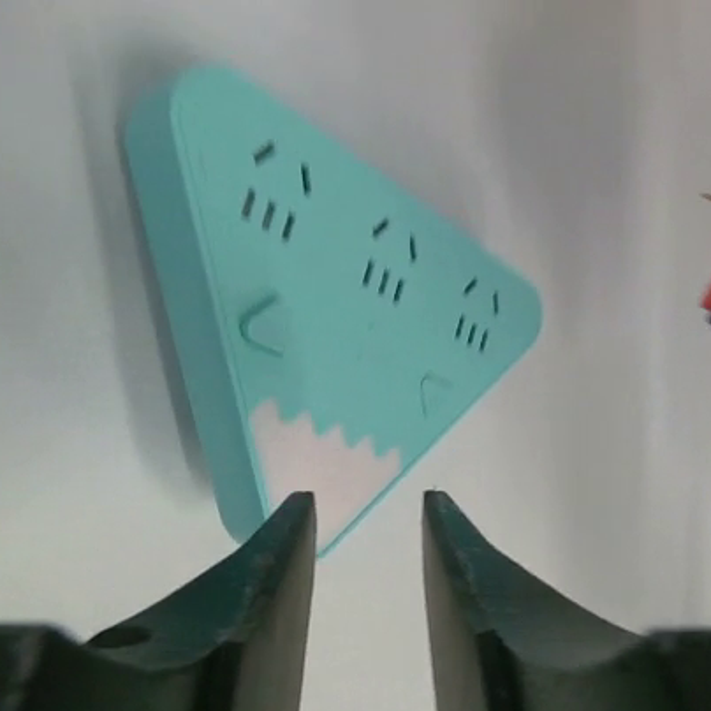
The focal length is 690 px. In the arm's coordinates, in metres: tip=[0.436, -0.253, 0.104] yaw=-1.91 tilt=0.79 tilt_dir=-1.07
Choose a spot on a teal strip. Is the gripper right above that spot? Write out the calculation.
Teal strip: at (333, 298)
Where the gripper would land: (266, 444)
Error right in the image: about 0.027 m
Error up in the image: about 0.037 m
Image right, in the arm's axes = (cos(yaw), sin(yaw)) = (cos(-1.91), sin(-1.91)) = (-0.333, -0.943)
Image up, in the arm's axes = (-sin(yaw), cos(yaw)) = (0.943, -0.333)
Move = error right * image right + error up * image up = 0.027 * (-0.333, -0.943) + 0.037 * (0.943, -0.333) = (0.026, -0.038) m
Goal = tip + move = (0.436, -0.253) + (0.026, -0.038) = (0.462, -0.291) m
Distance to move = sqrt(0.026^2 + (-0.038)^2) = 0.046 m
Lined up (within 0.02 m)? 0.046 >= 0.02, so no
